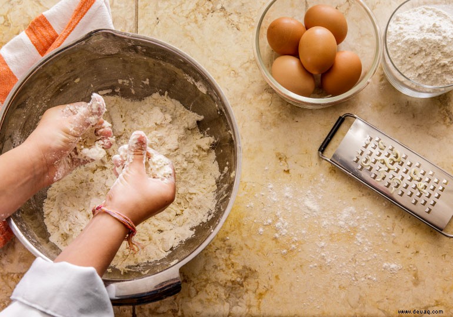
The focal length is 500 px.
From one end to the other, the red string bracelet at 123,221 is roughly 6.0cm.
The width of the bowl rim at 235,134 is 28.0cm.
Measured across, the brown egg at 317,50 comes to 4.5cm.
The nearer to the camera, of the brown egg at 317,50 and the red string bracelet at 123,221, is the red string bracelet.
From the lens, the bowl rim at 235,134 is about 55.0cm away.
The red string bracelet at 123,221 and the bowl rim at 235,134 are 15.2cm apart.
